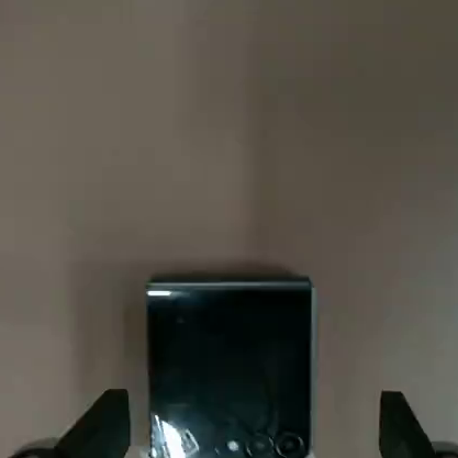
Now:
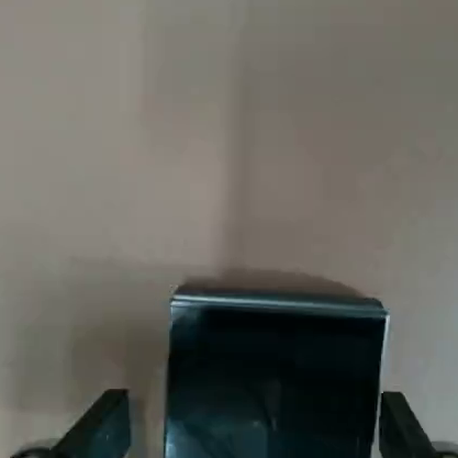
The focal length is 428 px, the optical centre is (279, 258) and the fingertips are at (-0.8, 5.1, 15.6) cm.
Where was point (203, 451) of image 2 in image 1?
[181, 406]
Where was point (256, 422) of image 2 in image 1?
[220, 379]
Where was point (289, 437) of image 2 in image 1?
[247, 388]
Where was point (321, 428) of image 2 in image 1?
[270, 381]
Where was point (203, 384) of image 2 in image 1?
[177, 351]
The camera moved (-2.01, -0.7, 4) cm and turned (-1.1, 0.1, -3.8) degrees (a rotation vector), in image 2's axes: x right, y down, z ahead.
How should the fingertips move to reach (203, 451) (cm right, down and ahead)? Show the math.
Match in image 1: (181, 406)
Lens distortion: small
Corrected for the turn = (181, 406) rotated by (1.1, -0.1, 3.8) degrees = (172, 390)
Parallax in y = 390 − 451 = -61 px
Pixels from centre = 390 − 258 = 132 px
Depth = (focal length × move down − pixels from centre × move ahead) / parallax = (428 × (-0.7) − 132 × 4) / (-61) = (-299.6 − 528) / (-61) = -827.6 / (-61) = 13.6 cm
Right of the camera = (x − centre x) × depth / focal length = (203 − 279) × 13.6 / 428 = -2.4 cm
Down from the camera = (y − centre y) × depth / focal length = (451 − 258) × 13.6 / 428 = 6.1 cm
From the fingertips = (right, down, depth) − fingertips = (-2.4, 6.1, 13.6) − (-0.8, 5.1, 15.6) = (-1.6, 1.0, -2.0) cm
Between the fingers? yes
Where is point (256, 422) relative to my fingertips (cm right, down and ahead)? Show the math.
Match in image 1: (220, 379)
Lens distortion: small
Corrected for the turn = (220, 379) rotated by (1.1, -0.1, 3.8) degrees = (212, 366)
Parallax in y = 366 − 422 = -56 px
Pixels from centre = 366 − 258 = 108 px
Depth = (focal length × move down − pixels from centre × move ahead) / parallax = (428 × (-0.7) − 108 × 4) / (-56) = (-299.6 − 432) / (-56) = -731.6 / (-56) = 13.1 cm
Right of the camera = (x − centre x) × depth / focal length = (256 − 279) × 13.1 / 428 = -0.7 cm
Down from the camera = (y − centre y) × depth / focal length = (422 − 258) × 13.1 / 428 = 5.0 cm
From the fingertips = (right, down, depth) − fingertips = (-0.7, 5.0, 13.1) − (-0.8, 5.1, 15.6) = (0.1, -0.1, -2.5) cm
Between the fingers? yes
